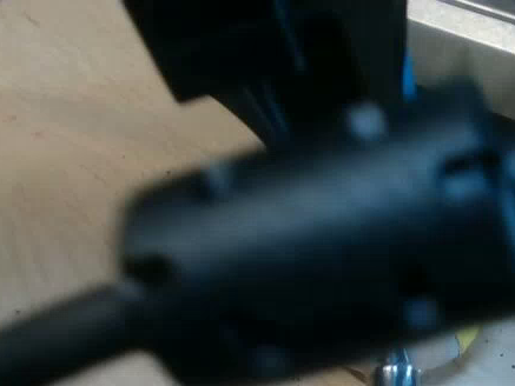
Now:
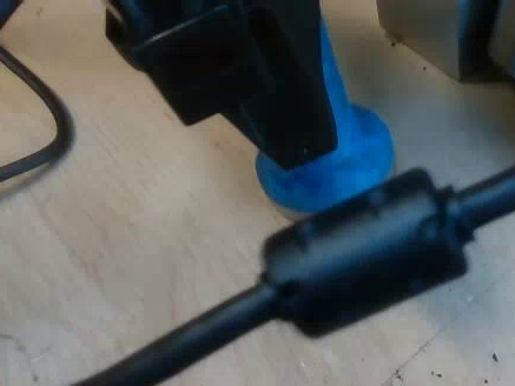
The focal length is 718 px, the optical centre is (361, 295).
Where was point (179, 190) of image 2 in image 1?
[1, 175]
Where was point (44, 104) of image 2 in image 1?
out of view
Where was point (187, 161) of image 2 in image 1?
[5, 155]
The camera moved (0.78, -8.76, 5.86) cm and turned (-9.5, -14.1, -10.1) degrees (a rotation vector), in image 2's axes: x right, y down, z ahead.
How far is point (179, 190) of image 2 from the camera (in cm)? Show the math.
Match in image 1: (1, 175)
Lens distortion: small
Without the rotation = (1, 175) rotated by (9.5, 14.1, 10.1) degrees = (225, 19)
Shift in y = 19 - 190 = -171 px
Pixels from centre = 19 - 295 = -276 px
Depth = (focal length · move down - pixels from centre · move ahead) / shift = (718 · (-8.76) - (-276) · 5.86) / (-171) = (-6289.68 - (-1617.36)) / (-171) = -4672.32 / (-171) = 27.3 cm
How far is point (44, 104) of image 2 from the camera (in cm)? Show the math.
Match in image 1: out of view, so can't triangulate
Depth by eye ≈ 31.3 cm
